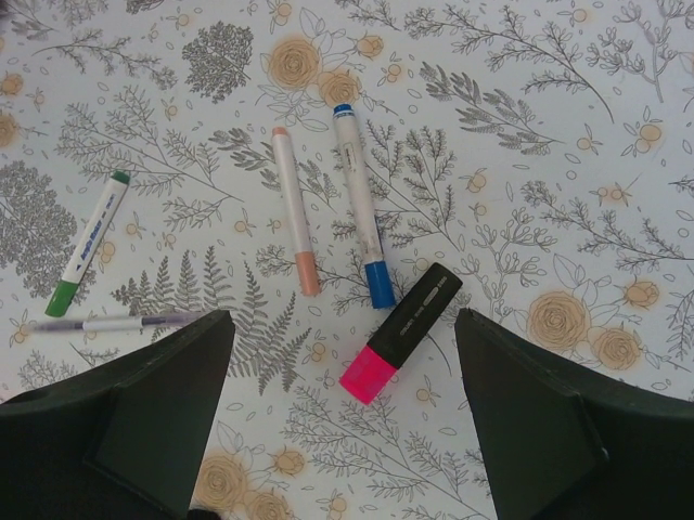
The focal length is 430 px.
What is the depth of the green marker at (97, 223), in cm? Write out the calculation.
Actual size ≈ 12.3 cm
Edges: (53, 316), (123, 172)
Size in the image = √((123 - 53)² + (316 - 172)²) = 160 px
Depth = focal length · actual size / size in the image = 430 · 12.3 / 160 = 33.1 cm
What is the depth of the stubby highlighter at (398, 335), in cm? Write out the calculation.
Actual size ≈ 10.3 cm
Edges: (351, 393), (451, 273)
Size in the image = √((451 - 351)² + (393 - 273)²) = 156 px
Depth = focal length · actual size / size in the image = 430 · 10.3 / 156 = 28.4 cm
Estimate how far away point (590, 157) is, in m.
0.283
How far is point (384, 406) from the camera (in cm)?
29.4
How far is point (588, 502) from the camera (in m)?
0.070
